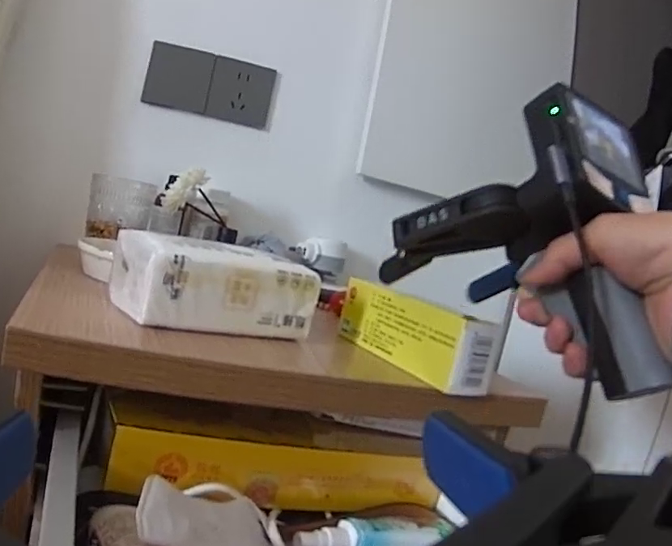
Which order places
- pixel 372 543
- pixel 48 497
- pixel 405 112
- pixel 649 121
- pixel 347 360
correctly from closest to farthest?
pixel 48 497 → pixel 372 543 → pixel 347 360 → pixel 405 112 → pixel 649 121

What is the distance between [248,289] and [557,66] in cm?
75.8

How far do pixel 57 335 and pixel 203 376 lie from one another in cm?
9.0

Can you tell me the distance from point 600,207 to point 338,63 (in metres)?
0.581

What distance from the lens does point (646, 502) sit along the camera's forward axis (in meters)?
0.076

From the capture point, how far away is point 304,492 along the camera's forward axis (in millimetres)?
411

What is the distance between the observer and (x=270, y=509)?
15.80 inches

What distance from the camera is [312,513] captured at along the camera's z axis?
16.54 inches

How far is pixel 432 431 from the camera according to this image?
0.448 ft

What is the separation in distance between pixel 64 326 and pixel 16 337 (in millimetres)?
34

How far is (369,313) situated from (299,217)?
0.358 m

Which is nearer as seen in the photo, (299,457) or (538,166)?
(538,166)

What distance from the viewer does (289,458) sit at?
0.400 m

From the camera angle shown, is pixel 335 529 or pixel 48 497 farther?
pixel 335 529

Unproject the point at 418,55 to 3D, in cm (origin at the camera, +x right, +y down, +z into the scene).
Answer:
(12.8, -31.5, 83.4)

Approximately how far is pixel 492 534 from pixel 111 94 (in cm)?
75.1

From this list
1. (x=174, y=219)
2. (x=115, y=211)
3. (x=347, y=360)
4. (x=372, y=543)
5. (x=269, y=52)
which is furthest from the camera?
(x=269, y=52)

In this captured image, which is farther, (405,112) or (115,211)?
(405,112)

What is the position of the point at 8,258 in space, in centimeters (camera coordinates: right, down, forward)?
(-41.5, -1.9, 68.5)

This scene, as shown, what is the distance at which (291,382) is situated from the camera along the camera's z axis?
0.369 metres

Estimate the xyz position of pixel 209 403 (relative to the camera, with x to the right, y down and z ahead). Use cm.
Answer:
(-9.2, 9.6, 42.7)

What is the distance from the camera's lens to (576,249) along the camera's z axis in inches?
12.41

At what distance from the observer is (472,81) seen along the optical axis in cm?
87.1
